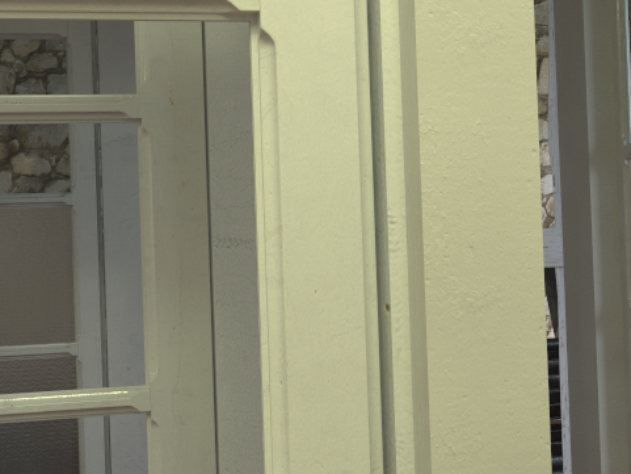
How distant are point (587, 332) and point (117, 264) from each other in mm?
1301

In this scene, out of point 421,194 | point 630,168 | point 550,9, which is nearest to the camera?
point 421,194

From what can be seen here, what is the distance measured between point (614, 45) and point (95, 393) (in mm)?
1944

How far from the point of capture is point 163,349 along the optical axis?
1.74 meters

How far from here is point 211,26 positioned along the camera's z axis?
1.75 meters

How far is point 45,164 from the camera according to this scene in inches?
125

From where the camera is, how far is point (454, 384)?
90 centimetres

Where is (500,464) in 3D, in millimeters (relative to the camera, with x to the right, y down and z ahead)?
(144, 176, 910)

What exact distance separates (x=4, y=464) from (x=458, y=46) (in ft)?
8.42

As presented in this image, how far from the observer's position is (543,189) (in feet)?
21.8

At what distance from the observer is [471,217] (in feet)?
2.97

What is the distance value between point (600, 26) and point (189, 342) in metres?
1.82

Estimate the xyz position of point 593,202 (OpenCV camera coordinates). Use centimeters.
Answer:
(75, -9, 312)

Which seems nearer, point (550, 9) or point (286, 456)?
point (286, 456)

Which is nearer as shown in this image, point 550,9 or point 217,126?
point 217,126

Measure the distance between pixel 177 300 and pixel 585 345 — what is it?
1728 millimetres

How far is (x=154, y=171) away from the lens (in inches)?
68.4

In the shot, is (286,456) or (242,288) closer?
(286,456)

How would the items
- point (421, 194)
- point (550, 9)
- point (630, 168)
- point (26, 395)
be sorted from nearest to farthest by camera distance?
point (421, 194)
point (26, 395)
point (630, 168)
point (550, 9)

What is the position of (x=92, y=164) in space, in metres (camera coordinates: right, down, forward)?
(-0.62, -0.20, 3.20)

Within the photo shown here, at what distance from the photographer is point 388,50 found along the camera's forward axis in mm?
929

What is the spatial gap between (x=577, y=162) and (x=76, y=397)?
6.11ft

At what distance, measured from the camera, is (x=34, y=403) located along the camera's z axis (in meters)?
1.70
